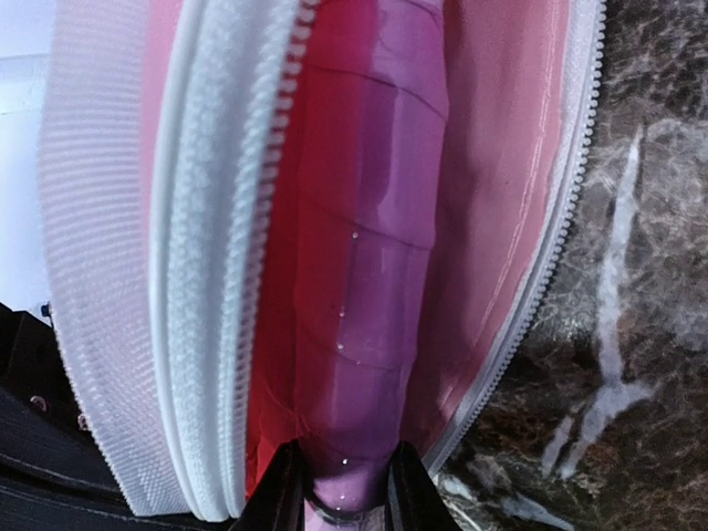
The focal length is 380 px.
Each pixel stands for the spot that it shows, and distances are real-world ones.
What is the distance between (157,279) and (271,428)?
0.197 feet

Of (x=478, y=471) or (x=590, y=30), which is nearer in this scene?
(x=590, y=30)

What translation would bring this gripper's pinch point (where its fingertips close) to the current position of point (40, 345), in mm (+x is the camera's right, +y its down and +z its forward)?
(-102, -25, 3)

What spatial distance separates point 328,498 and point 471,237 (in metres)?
0.061

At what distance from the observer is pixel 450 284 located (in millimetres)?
77

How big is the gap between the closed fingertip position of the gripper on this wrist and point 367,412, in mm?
36

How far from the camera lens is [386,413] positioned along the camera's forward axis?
0.227ft

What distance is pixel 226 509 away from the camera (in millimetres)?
62

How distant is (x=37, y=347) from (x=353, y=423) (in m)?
0.106

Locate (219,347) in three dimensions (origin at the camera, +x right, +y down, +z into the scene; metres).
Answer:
(-0.017, 0.011, 0.049)

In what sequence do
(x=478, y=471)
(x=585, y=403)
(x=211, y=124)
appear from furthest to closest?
(x=478, y=471)
(x=585, y=403)
(x=211, y=124)

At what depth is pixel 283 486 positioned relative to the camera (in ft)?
0.208

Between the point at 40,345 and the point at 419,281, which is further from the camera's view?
the point at 40,345

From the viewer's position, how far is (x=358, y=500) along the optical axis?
0.068 meters

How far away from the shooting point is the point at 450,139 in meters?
0.069

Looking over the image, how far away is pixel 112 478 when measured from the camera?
0.209ft

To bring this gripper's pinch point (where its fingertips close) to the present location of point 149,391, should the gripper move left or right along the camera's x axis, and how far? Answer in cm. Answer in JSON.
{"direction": "left", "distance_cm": 2.9}

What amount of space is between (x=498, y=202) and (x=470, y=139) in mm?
13

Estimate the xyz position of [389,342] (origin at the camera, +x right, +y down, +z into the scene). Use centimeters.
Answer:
(0.8, 1.3, 6.4)

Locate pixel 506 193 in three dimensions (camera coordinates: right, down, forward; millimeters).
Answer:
(30, -14, 66)

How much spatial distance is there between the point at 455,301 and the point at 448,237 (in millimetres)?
14

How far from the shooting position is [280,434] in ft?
0.285

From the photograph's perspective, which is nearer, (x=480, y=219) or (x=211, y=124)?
(x=211, y=124)

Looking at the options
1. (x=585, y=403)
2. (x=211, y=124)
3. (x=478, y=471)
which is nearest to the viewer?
(x=211, y=124)

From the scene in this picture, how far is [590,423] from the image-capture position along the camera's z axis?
61 millimetres

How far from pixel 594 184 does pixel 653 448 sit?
5.1cm
